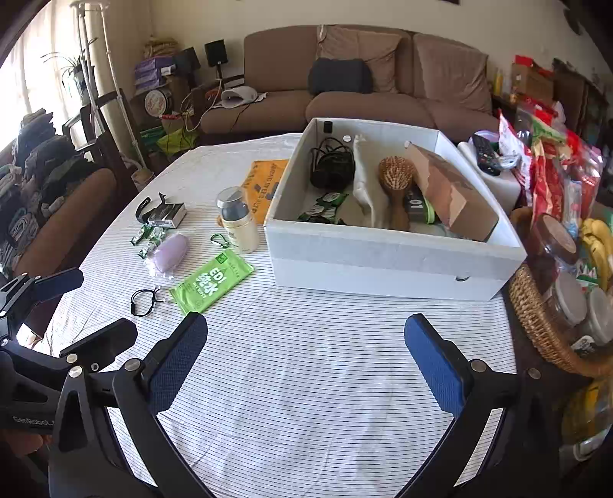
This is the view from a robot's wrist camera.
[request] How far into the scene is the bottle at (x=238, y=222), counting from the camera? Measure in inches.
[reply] The camera is 12.7in from the bottle at (x=238, y=222).
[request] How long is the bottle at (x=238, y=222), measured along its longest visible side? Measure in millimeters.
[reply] About 105mm.
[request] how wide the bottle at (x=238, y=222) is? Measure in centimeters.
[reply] That'd be about 4.5cm.
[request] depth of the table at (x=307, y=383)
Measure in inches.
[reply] The table at (x=307, y=383) sits about 9.0in away.
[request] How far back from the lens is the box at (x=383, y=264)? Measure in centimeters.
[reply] Roughly 24.5cm.
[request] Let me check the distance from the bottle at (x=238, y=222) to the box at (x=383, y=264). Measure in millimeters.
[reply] About 202mm apart.
